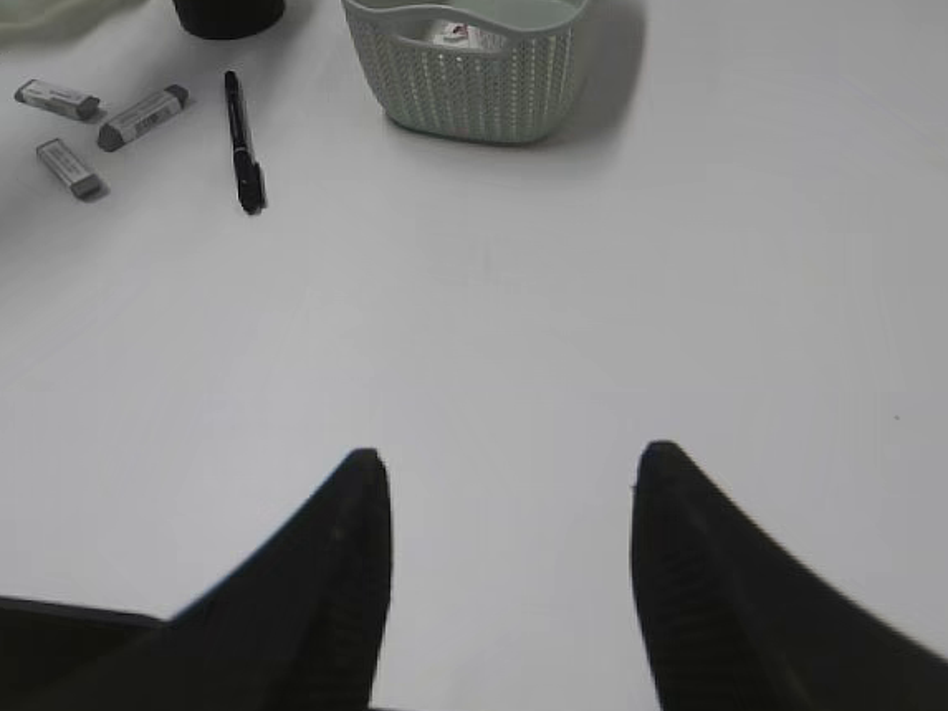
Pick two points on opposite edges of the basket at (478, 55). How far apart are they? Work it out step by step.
Physical size ≈ 13.8 cm
Edge pixels: (359, 56), (591, 56)
Size in the image = 591 − 359 = 232 px
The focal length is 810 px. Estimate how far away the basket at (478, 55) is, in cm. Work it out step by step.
Distance = focal length × physical size / size in the image = 810 × 13.8 / 232 = 48.2 cm
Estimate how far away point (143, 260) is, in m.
0.454
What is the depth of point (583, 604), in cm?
33.6
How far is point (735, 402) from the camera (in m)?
0.396
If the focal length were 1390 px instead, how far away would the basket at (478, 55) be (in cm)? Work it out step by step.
Distance = focal length × physical size / size in the image = 1390 × 13.8 / 232 = 82.7 cm
